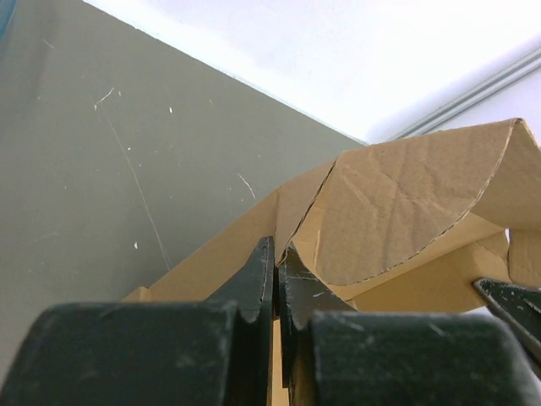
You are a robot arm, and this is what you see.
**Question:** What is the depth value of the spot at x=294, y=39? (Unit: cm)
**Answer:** roughly 52.0 centimeters

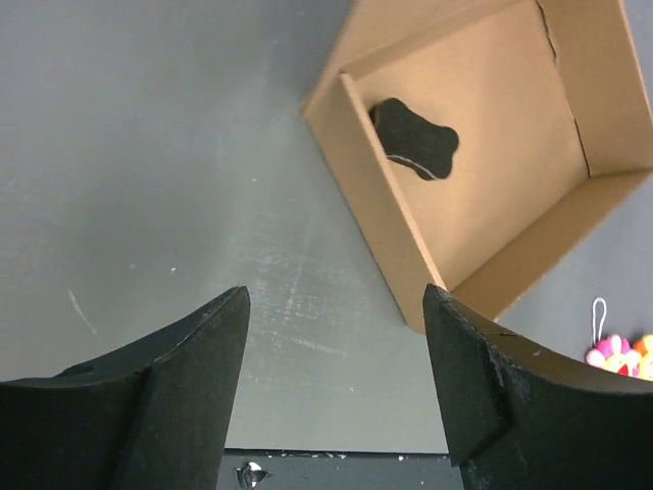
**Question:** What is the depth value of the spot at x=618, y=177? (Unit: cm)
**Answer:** roughly 35.7 centimeters

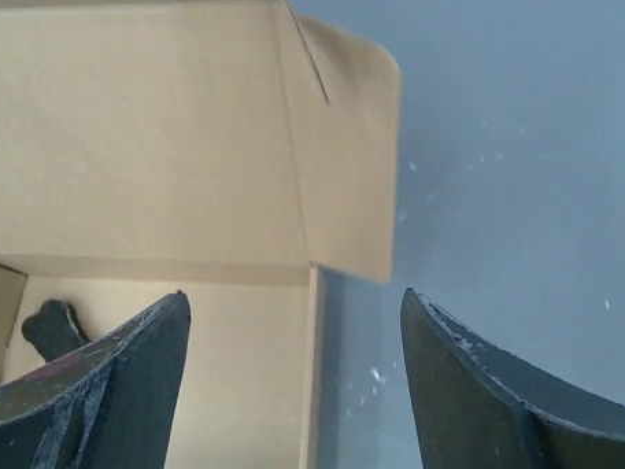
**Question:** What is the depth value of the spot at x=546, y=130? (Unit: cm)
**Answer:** roughly 42.5 centimeters

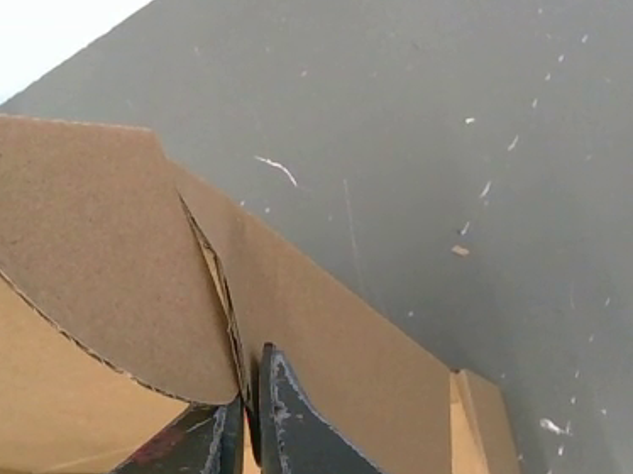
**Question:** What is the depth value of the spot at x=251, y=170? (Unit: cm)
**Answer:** roughly 43.1 centimeters

